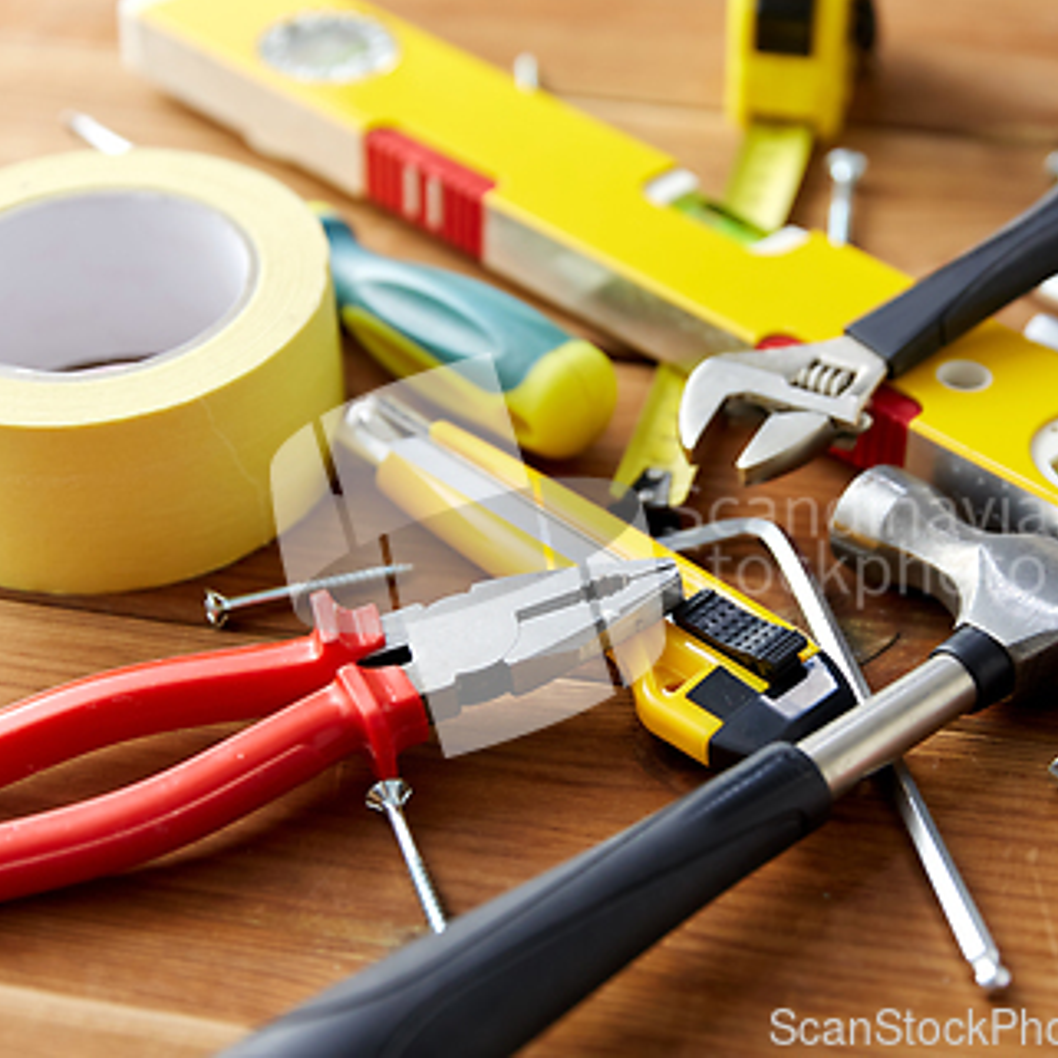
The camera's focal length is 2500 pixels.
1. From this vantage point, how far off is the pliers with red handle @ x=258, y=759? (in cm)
51.4 centimetres.
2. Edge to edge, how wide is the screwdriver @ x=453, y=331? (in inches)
1.0 inches.
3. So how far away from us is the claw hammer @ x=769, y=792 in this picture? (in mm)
498 millimetres.
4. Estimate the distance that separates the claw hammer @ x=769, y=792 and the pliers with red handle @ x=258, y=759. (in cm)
10.5 centimetres.
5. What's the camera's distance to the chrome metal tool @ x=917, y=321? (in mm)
607 millimetres.
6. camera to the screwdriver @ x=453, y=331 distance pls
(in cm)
61.9 centimetres.
